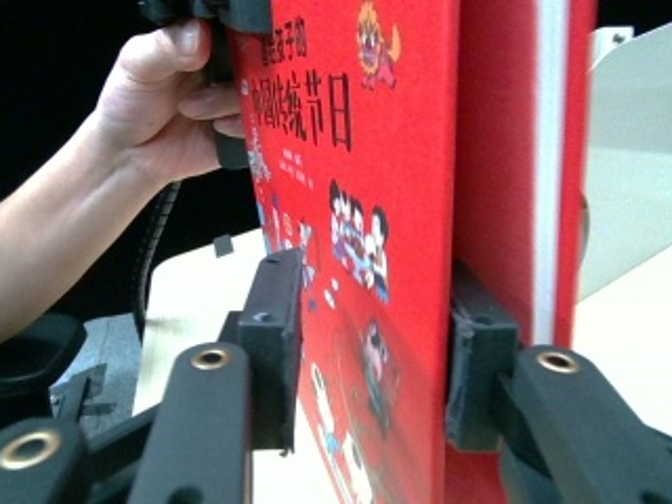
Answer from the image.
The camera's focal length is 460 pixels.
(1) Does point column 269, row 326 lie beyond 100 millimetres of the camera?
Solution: no
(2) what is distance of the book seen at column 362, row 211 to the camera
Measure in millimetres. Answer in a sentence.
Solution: The distance between the lens and the book seen at column 362, row 211 is 95 millimetres.
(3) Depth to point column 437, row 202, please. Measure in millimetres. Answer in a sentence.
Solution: Measured from the camera, point column 437, row 202 is 68 millimetres away.
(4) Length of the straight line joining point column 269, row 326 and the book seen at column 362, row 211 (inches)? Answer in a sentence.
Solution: The distance separating point column 269, row 326 and the book seen at column 362, row 211 is roughly 1.3 inches.
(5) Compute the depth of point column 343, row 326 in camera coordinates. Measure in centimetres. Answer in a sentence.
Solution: Along the camera's viewing axis, point column 343, row 326 is 14.5 centimetres out.
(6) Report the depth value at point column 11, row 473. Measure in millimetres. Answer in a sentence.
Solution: Point column 11, row 473 is at a depth of 47 millimetres.
